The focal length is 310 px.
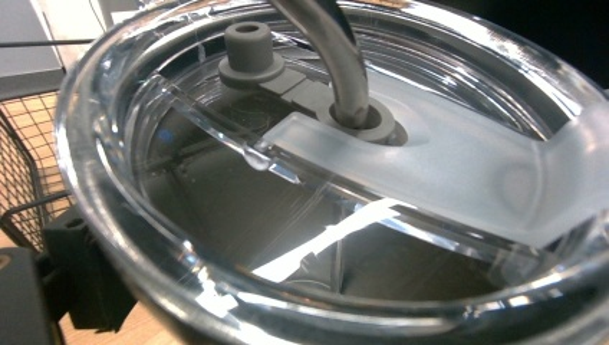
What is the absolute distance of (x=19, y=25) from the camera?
1.307 meters

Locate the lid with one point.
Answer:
(402,144)

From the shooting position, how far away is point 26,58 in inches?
54.01
